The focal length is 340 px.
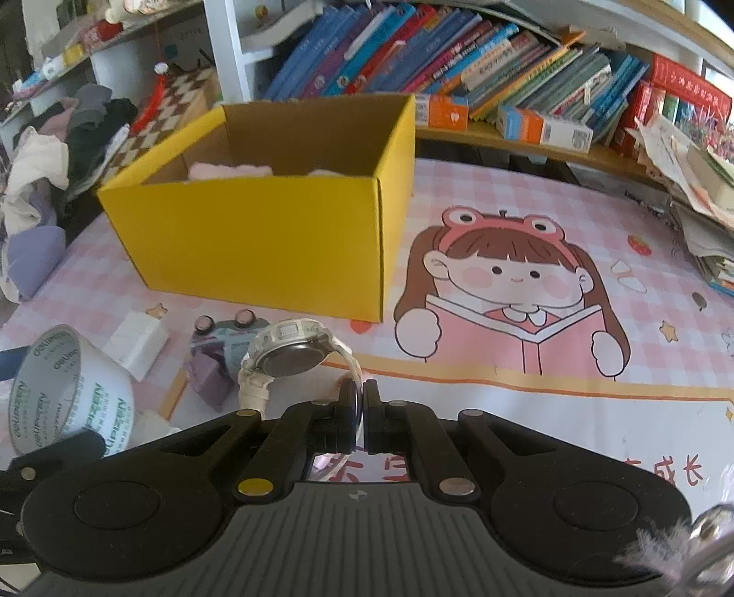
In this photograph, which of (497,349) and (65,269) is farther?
(65,269)

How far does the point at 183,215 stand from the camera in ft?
0.701

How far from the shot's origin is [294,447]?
0.070 meters

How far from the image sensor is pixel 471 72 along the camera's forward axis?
409 mm

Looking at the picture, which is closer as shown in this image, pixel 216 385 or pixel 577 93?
pixel 216 385

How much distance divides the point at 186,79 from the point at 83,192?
0.270m

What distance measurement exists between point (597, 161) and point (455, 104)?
0.230m

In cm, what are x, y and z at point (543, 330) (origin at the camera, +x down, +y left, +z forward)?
(1.9, -14.8, 24.1)

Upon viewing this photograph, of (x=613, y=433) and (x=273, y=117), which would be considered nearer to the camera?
(x=613, y=433)

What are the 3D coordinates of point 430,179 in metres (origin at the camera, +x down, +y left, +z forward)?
(-0.160, -0.094, 0.406)

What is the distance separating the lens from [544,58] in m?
0.347

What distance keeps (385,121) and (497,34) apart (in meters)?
0.258

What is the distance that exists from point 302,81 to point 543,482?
0.605m

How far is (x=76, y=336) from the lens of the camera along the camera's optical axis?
0.134 m

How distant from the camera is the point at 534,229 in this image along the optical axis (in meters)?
0.327

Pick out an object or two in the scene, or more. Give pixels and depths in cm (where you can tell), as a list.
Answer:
- bench [505,413]
- cartoon girl reading [509,294]: 26.8 cm

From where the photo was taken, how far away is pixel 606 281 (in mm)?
272

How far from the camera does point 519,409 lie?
200mm
